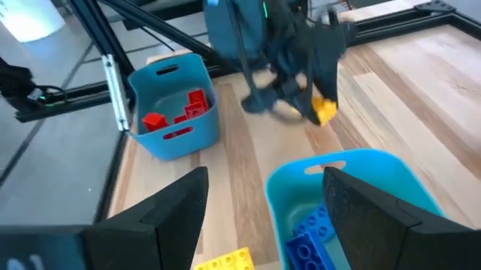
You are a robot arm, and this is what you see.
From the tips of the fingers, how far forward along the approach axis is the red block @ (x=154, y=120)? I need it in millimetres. 280 millimeters
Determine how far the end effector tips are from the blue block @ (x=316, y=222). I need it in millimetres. 197 millimeters
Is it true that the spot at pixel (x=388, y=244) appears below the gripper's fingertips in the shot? yes
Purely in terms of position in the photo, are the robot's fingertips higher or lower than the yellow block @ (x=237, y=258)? higher
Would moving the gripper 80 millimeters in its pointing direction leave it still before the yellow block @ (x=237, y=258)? yes
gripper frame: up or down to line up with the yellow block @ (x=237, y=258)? down
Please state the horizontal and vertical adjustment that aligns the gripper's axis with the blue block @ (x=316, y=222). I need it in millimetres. right: 72 millimeters, down: 133 millimeters
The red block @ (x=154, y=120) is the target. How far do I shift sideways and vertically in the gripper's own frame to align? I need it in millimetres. left: 156 millimeters, down: 58 millimeters
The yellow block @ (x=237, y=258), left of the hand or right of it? left
